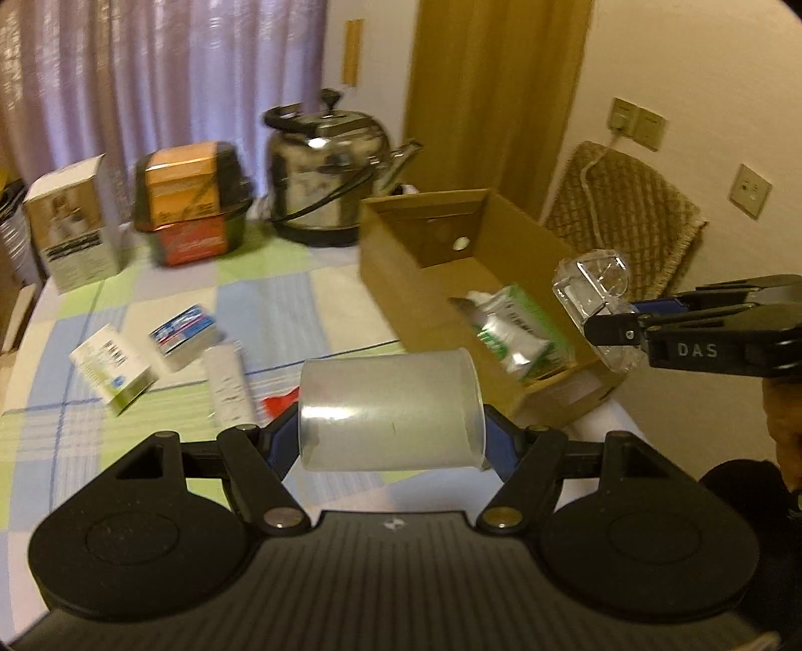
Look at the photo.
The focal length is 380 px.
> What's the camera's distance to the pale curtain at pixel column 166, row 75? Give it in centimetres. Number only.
100.0
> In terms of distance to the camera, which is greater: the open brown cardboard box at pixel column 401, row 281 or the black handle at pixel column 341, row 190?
black handle
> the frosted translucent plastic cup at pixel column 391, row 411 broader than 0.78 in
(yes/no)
yes
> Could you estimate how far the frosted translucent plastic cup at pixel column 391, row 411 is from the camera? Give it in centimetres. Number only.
13.0
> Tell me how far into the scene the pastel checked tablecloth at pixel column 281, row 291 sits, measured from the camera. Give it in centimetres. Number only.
51.6
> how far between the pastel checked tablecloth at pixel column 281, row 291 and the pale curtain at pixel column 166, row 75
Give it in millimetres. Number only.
1237
